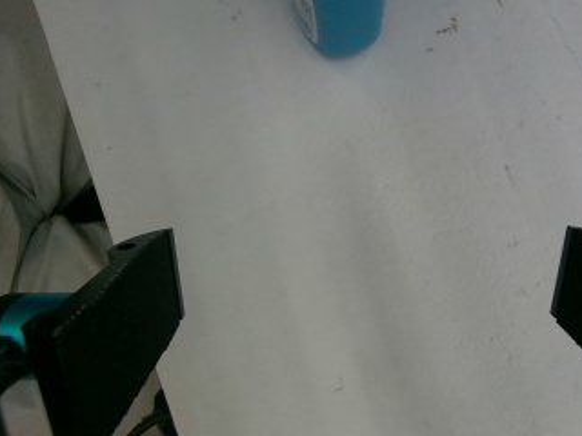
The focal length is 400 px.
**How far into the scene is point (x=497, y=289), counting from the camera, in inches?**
approximately 8.5 inches

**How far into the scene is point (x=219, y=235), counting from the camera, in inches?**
approximately 9.7 inches

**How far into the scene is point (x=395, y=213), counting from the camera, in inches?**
approximately 9.0 inches

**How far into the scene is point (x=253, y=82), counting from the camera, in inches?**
approximately 9.8 inches

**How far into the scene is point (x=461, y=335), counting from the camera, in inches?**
approximately 8.6 inches

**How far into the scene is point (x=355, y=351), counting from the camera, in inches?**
approximately 8.9 inches

